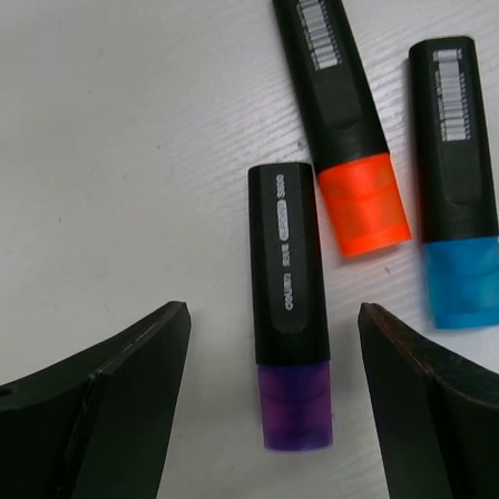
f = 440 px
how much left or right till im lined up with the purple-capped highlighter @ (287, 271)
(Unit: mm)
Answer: Right 5 mm
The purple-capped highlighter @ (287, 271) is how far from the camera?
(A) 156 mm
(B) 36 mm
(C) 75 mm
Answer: (A) 156 mm
